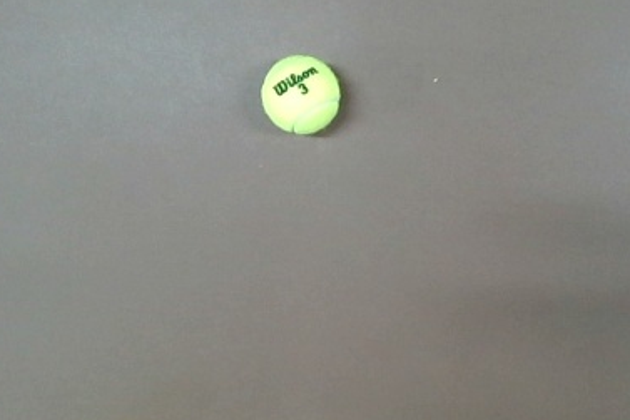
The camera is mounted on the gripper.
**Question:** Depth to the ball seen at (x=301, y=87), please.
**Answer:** Roughly 55.3 cm

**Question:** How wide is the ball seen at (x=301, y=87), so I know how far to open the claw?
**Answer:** Roughly 6.9 cm

